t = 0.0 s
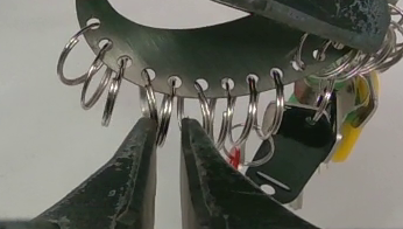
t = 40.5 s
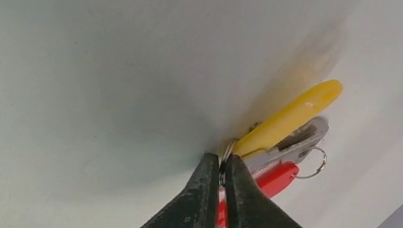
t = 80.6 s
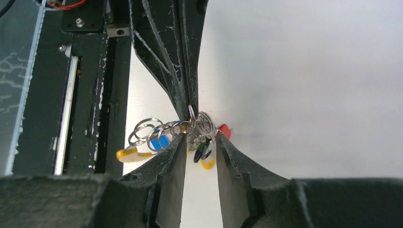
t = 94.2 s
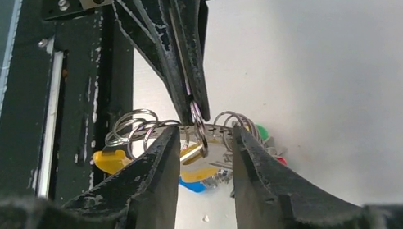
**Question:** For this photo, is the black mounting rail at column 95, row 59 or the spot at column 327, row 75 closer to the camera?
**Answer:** the spot at column 327, row 75

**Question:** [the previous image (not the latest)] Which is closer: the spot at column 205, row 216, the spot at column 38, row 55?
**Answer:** the spot at column 205, row 216

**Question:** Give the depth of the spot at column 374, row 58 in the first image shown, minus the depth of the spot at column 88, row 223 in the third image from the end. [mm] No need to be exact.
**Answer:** 26 mm

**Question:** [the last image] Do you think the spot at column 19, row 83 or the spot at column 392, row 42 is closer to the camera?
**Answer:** the spot at column 392, row 42

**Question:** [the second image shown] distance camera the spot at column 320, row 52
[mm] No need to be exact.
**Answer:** 144 mm

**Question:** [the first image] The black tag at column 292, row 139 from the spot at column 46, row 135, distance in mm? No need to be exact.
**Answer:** 229 mm

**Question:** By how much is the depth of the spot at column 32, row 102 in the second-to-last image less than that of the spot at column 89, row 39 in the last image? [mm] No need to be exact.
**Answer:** 92 mm

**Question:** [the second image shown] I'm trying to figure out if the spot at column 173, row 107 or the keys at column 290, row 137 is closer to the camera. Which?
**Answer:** the spot at column 173, row 107

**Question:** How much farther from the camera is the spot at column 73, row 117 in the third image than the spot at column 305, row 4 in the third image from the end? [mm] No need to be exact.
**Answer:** 202 mm

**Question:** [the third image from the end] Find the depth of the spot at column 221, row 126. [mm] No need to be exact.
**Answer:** 142 mm

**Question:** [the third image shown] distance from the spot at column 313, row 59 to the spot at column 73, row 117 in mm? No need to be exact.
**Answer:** 418 mm

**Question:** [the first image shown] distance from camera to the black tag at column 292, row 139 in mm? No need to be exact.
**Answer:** 179 mm

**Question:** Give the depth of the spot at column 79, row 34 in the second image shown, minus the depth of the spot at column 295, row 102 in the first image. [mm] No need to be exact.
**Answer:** -80 mm

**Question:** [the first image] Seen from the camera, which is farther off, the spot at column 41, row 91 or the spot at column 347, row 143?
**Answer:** the spot at column 41, row 91

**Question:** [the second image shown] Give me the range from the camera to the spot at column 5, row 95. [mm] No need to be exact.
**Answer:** 87 mm

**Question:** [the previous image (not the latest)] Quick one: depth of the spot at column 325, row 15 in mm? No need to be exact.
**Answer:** 384 mm

